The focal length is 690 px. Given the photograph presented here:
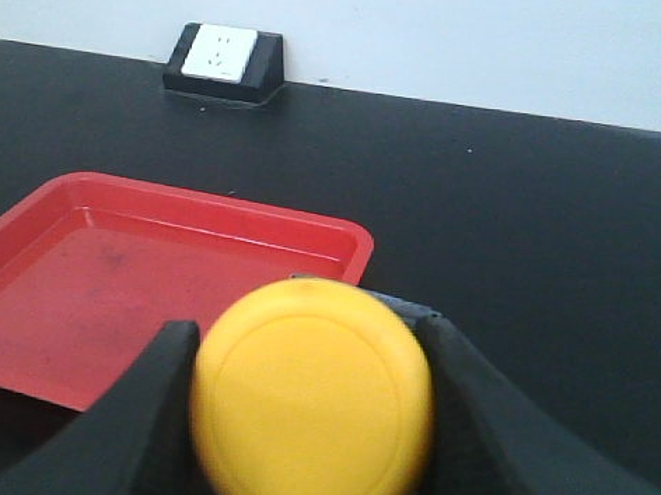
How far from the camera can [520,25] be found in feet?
2.742

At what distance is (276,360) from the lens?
0.341ft

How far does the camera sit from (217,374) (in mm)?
105

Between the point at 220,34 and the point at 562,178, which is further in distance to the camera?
the point at 220,34

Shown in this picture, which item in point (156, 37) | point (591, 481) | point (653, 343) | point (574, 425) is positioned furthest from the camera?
point (156, 37)

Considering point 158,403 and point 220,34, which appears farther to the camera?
point 220,34

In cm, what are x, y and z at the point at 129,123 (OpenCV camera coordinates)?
(-25.1, -15.5, 85.1)

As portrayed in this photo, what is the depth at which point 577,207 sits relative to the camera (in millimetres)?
713

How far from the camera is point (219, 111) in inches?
34.84

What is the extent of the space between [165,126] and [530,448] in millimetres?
816

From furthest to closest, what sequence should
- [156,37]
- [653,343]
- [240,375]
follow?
[156,37]
[653,343]
[240,375]

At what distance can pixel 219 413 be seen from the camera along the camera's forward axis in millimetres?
104

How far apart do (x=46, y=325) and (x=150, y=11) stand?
0.593 meters

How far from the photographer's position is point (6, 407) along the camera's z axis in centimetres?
48.3

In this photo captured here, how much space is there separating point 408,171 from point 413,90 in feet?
0.669

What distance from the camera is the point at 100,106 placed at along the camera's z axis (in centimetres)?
88.7

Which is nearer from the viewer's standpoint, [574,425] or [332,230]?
[574,425]

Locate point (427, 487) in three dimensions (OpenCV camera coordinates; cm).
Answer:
(1.5, 3.7, 11.1)

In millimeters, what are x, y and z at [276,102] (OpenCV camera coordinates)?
(-72, -193, 908)

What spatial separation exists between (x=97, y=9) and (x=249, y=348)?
3.375ft

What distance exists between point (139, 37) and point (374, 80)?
365 millimetres

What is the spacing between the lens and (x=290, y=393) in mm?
103
